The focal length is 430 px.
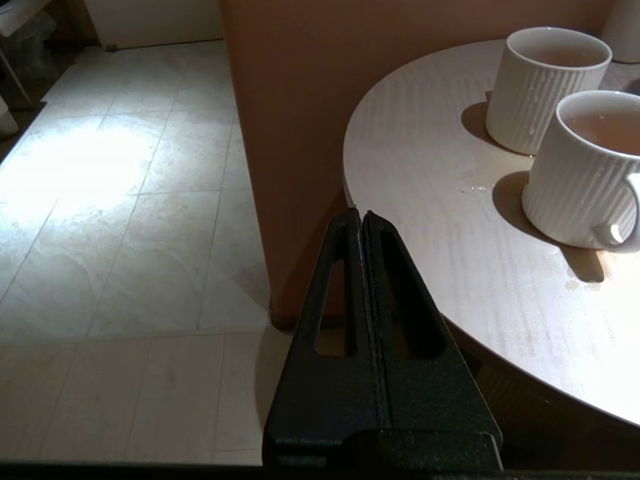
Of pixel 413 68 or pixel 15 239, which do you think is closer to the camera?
pixel 413 68

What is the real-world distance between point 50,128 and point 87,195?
0.601 meters

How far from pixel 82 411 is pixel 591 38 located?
1246 mm

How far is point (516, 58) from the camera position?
391 mm

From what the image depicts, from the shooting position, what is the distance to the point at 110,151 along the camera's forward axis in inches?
72.21

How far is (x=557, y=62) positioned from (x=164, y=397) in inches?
42.24

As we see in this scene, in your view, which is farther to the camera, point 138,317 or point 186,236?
point 186,236

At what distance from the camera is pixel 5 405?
1.088 m

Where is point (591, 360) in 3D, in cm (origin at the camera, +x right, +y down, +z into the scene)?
(17.6, 7.8, 27.7)

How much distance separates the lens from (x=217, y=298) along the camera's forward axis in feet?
4.190

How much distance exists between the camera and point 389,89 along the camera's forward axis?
541 mm

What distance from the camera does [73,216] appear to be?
1.563 metres

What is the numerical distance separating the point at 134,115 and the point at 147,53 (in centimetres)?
69.1

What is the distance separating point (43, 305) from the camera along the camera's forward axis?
1301 mm

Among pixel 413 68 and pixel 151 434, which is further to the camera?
pixel 151 434

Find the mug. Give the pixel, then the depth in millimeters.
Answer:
(608,170), 287 millimeters

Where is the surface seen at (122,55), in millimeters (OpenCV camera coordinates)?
(-1151, -1076, 2508)

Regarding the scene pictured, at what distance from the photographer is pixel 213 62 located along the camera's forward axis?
7.829ft
